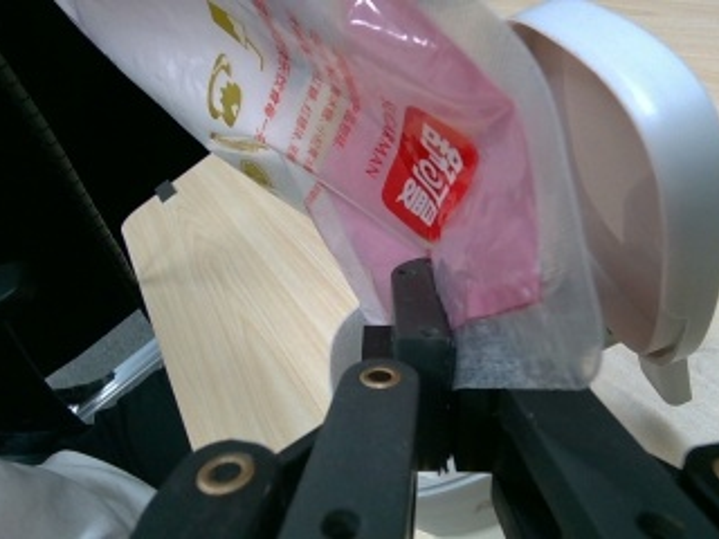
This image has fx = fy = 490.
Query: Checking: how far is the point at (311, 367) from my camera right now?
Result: ~310 millimeters
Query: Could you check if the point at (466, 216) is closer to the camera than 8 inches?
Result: yes
